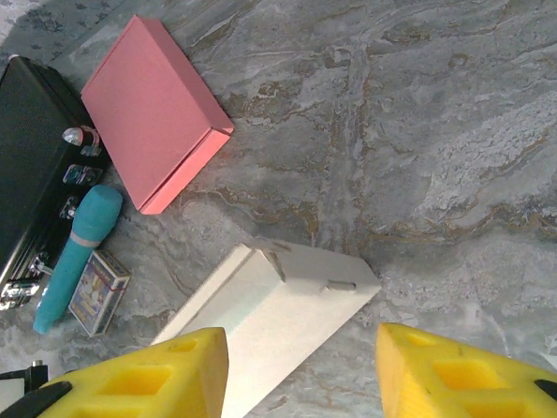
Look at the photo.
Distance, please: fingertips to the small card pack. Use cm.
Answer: approximately 42.8 cm
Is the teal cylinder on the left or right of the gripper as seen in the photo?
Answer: left
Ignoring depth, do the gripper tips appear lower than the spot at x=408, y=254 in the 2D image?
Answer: yes
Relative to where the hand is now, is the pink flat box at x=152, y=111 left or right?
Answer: left
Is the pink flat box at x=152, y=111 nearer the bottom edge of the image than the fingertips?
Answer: no
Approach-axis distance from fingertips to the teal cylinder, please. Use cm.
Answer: approximately 30.7 cm
